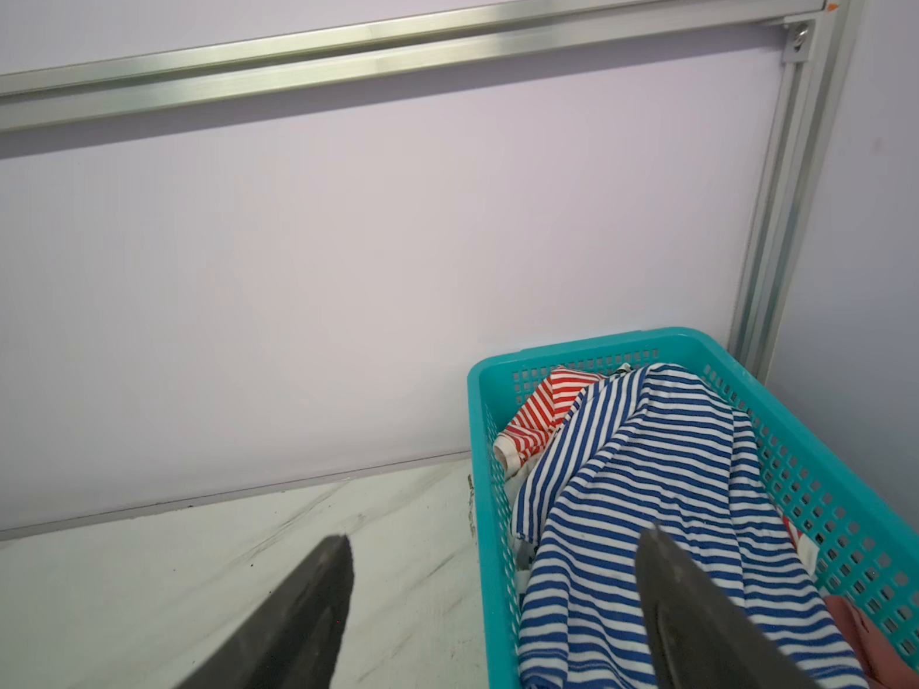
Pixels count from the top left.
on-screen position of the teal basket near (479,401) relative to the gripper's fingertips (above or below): Above.
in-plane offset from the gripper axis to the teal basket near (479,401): Left 1.2 cm; down 14.2 cm.
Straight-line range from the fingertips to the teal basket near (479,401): 29.2 cm.
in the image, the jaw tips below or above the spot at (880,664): Above.
